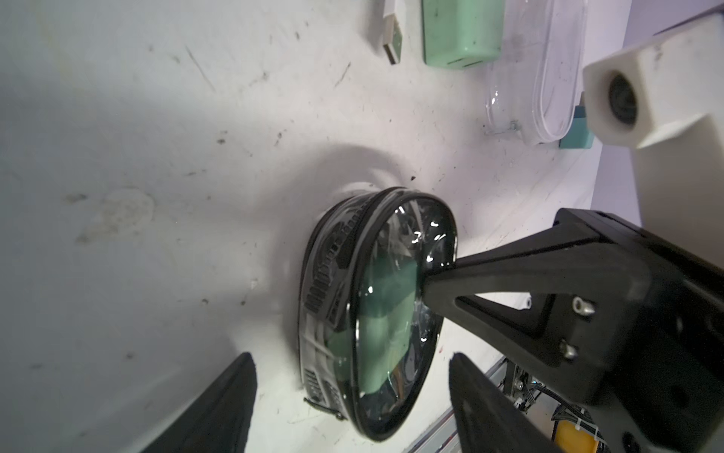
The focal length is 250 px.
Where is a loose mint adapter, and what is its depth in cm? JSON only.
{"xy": [462, 34], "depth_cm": 11.8}
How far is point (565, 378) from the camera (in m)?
0.111
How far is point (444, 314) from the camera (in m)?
0.133
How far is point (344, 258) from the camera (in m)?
0.090
